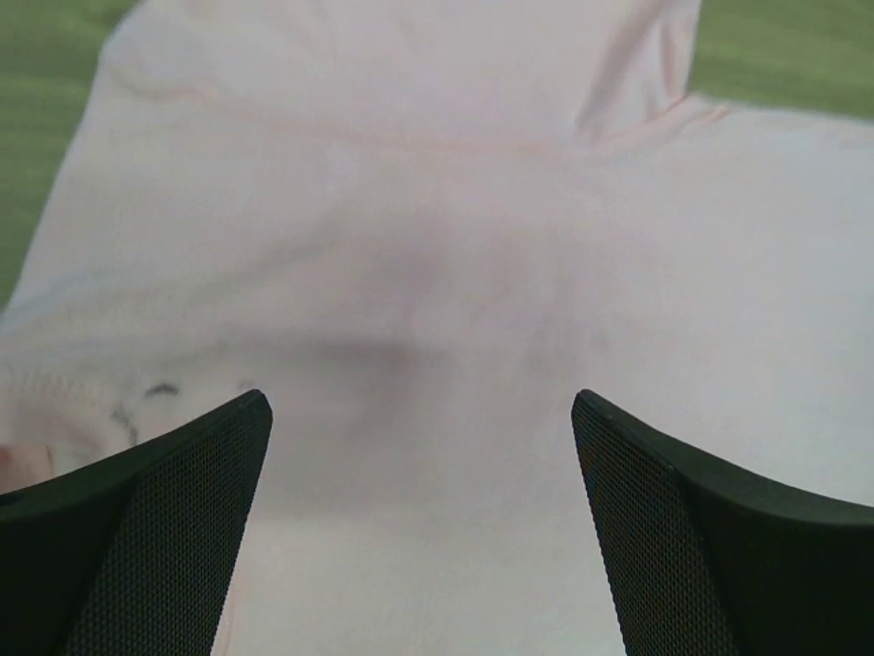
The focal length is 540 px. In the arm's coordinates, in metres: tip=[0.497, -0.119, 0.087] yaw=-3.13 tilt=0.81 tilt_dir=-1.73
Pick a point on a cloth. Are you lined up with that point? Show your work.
Cloth: pixel (344, 211)
Where the gripper would land if lowered straight down: (395, 368)
Gap right in the image ~ -0.019 m
Gap up in the image ~ 0.062 m
Image right, in the arm's axes = (cos(yaw), sin(yaw)) = (cos(-3.13), sin(-3.13)) = (-1.000, -0.012)
Image up, in the arm's axes = (-sin(yaw), cos(yaw)) = (0.012, -1.000)
Move = gap right * image right + gap up * image up = -0.019 * (-1.000, -0.012) + 0.062 * (0.012, -1.000) = (0.020, -0.062) m
Goal = tip + move = (0.497, -0.119) + (0.020, -0.062) = (0.517, -0.181) m
Distance to move = sqrt(0.020**2 + (-0.062)**2) = 0.065 m
Lined up (within 0.02 m)? 0.065 >= 0.02, so no
